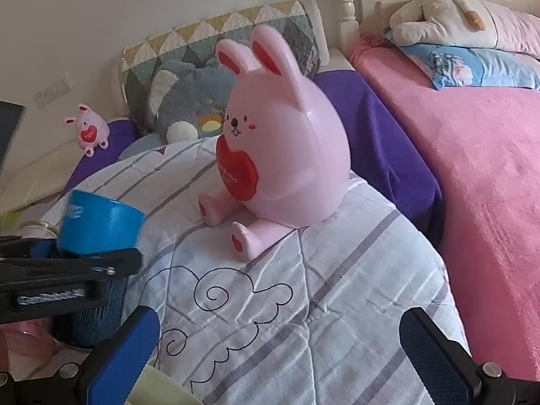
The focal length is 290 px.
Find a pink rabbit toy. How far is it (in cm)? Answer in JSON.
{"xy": [282, 145], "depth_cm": 17.1}
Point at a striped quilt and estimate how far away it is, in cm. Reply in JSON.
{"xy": [287, 343], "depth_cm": 17.2}
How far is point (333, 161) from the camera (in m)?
0.191
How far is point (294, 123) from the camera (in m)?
0.165
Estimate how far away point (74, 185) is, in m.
0.643
